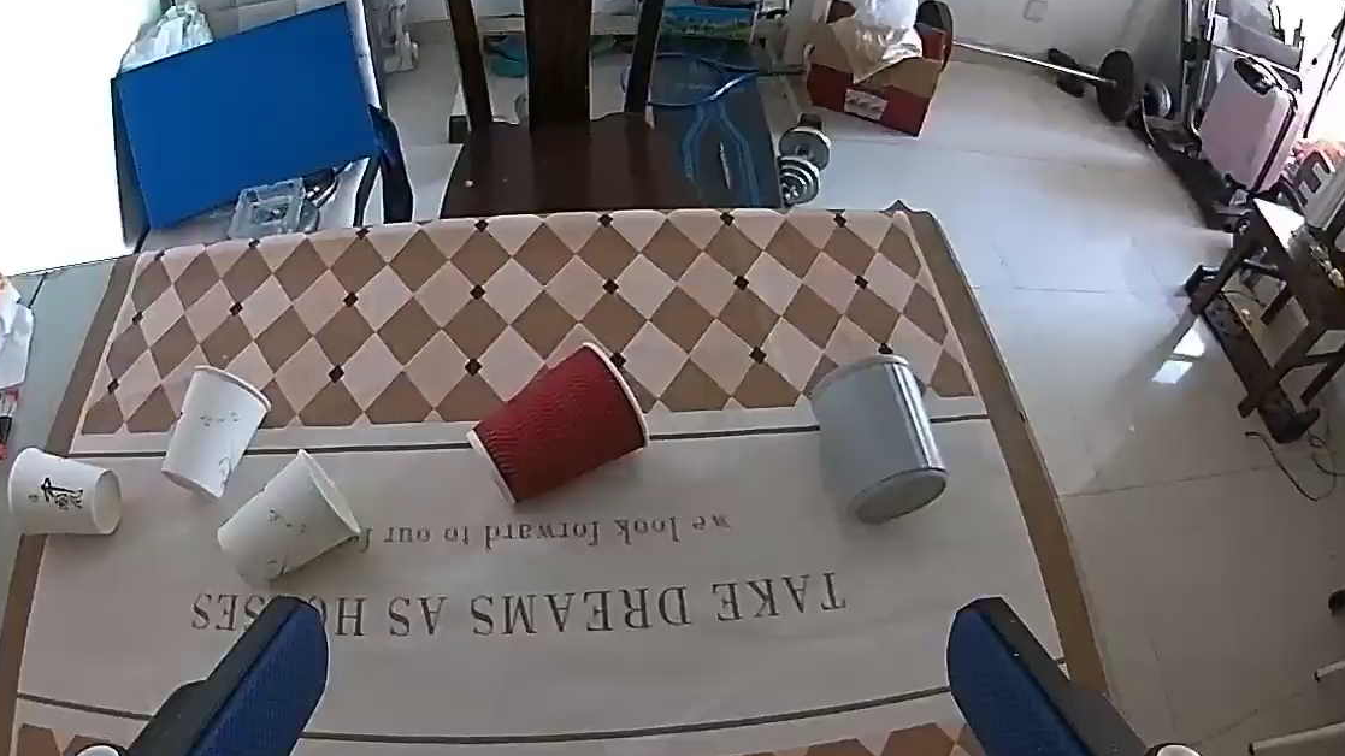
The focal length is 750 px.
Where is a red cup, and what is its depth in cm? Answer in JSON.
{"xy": [558, 421], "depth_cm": 49.9}
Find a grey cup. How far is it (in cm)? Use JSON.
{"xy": [877, 438], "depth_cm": 50.5}
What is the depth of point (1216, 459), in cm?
143.8
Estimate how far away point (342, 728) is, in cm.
43.1
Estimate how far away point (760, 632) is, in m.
0.490
